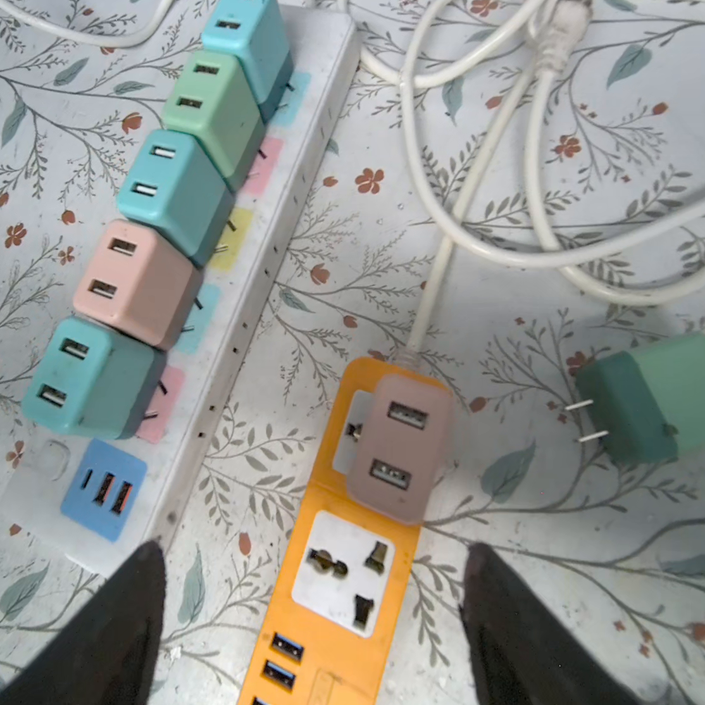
Looking through the back of a transparency of this image, is the orange strip on the left or right of the green plug @ (662, 399)? -> right
Would moving the green plug @ (662, 399) a bit to the left, as the camera sees it, bring it sideways closer to the orange strip? -> yes
